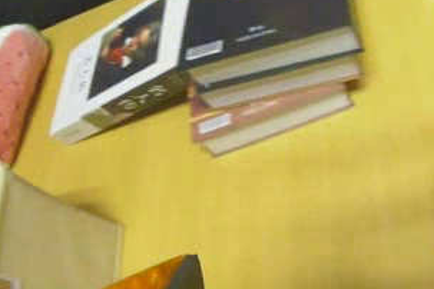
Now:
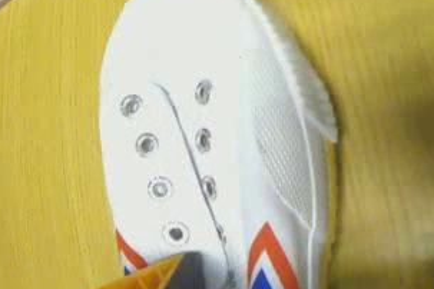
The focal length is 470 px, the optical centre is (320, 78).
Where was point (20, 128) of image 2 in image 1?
[332, 212]
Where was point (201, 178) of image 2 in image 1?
out of view
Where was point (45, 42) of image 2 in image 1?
[353, 157]
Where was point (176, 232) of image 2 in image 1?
out of view
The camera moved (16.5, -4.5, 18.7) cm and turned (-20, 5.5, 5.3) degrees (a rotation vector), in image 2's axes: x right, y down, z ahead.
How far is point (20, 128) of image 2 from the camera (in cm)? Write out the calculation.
Match in image 1: (332, 212)
Lens distortion: too large to triangulate
Depth by eye: about 25.3 cm
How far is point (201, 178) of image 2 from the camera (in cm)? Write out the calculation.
Match in image 1: out of view, so can't triangulate
Depth by eye: about 15.4 cm
